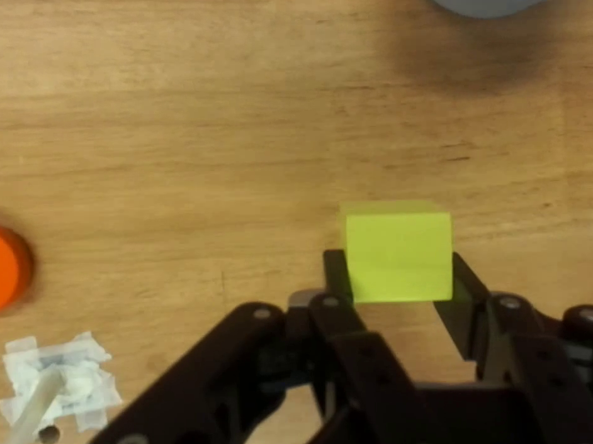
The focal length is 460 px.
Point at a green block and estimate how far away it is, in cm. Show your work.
Location: (398, 244)
Edges: (345, 253), (452, 249)
Size in the image = sqrt((452 - 345)**2 + (253 - 249)**2) = 107 px
True size ~ 3.6 cm
Distance from the camera = focal length * true size / size in the image = 460 * 3.6 / 107 = 15.5 cm
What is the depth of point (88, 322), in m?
0.198
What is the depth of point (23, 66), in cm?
18.6
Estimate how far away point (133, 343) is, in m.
0.201
